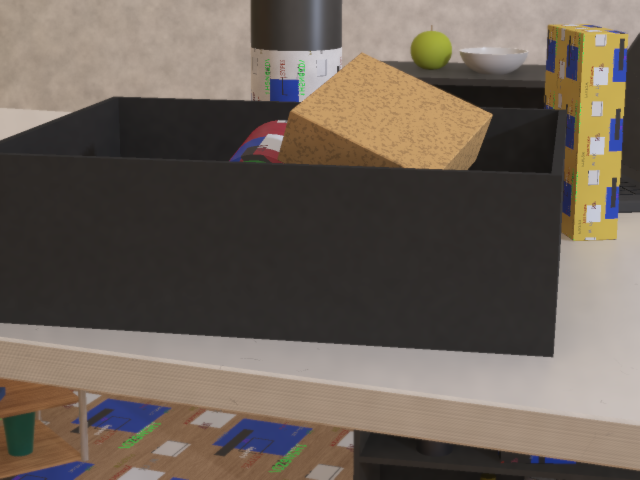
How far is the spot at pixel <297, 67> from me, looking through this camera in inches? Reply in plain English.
49.3 inches from the camera.
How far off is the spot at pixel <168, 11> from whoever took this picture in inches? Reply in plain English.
Close to 178.1 inches.
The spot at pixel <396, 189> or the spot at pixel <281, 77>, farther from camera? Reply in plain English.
That would be the spot at pixel <281, 77>.
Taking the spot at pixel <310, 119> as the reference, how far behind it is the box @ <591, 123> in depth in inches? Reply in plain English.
Looks like 10.0 inches.
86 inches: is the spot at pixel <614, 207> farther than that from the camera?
no
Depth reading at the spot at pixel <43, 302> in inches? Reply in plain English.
Its depth is about 36.5 inches.
